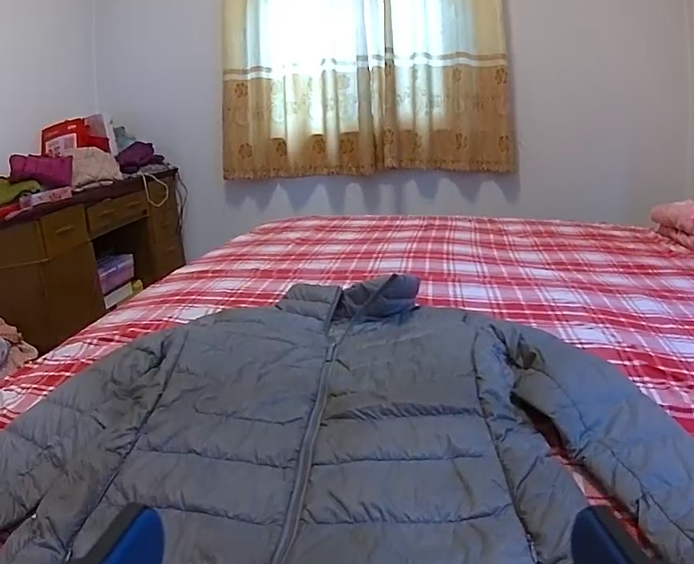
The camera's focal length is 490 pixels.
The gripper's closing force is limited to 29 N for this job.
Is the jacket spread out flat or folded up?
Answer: Spread out flat
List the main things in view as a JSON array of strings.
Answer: ["jacket", "bed", "desk", "curtains", "window"]
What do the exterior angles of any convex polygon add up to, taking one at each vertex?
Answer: They add up to 360 degrees.
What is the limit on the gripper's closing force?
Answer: 29 N
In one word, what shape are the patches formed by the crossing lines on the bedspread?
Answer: Rectangular
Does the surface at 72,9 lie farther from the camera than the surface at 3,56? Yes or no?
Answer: yes
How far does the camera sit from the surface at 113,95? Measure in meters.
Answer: 2.57 m
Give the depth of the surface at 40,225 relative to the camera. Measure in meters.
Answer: 1.63 m
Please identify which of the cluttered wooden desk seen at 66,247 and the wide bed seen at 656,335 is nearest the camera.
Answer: the wide bed
